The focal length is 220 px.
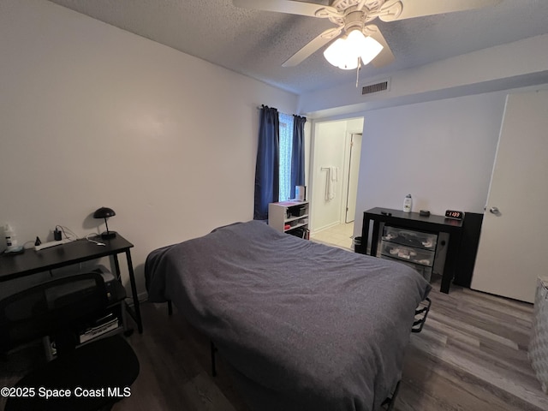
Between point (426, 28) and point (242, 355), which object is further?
point (426, 28)

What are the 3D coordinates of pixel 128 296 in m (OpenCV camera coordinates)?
(-1.43, 0.90, 2.17)

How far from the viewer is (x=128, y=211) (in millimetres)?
2072

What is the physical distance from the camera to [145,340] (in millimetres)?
1778

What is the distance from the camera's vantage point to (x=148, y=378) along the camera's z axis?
1468 mm

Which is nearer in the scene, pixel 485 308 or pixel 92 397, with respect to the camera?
pixel 92 397

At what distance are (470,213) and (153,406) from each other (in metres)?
3.42

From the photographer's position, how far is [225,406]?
1304mm

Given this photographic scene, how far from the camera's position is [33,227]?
5.48 ft

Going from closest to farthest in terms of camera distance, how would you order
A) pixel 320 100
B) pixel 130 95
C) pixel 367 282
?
pixel 367 282 < pixel 130 95 < pixel 320 100

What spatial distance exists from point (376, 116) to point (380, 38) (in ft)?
6.52

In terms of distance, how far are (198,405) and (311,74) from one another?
3.24 m

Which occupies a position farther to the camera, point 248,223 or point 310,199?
point 310,199

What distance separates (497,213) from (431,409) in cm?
208

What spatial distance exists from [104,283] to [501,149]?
359 cm

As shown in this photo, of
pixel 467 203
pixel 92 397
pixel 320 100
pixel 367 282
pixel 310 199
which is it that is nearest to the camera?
pixel 92 397

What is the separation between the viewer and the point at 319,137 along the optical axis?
4.15 m

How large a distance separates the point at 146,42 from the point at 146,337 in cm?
258

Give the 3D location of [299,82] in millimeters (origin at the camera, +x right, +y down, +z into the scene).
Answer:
(341, -1657, 2977)

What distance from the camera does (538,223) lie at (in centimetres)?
216

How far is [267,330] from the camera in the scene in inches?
45.9

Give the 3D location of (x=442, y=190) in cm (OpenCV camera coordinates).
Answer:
(213, -19, 279)

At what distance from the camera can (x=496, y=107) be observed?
2396 mm
